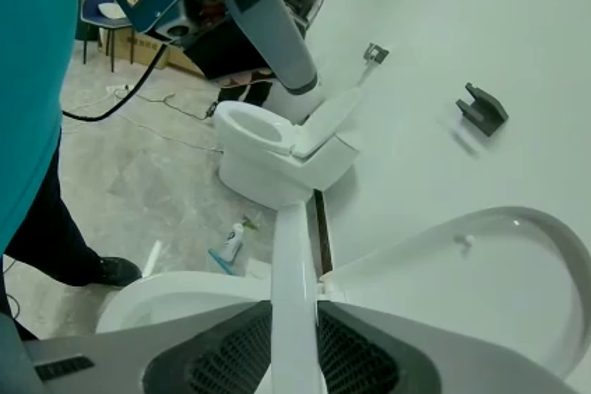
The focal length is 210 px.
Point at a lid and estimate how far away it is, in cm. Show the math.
Location: (331, 112)
Edge pixels: (293, 153), (358, 88)
Span in the image = sqrt((358 - 293)^2 + (153 - 88)^2) = 92 px
Actual span ≈ 46.0 cm
Distance from the camera = focal length * actual span / span in the image = 210 * 46.0 / 92 = 105.0 cm
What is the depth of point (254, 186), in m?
1.204
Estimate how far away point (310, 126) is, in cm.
113.9
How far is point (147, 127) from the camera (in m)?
1.187
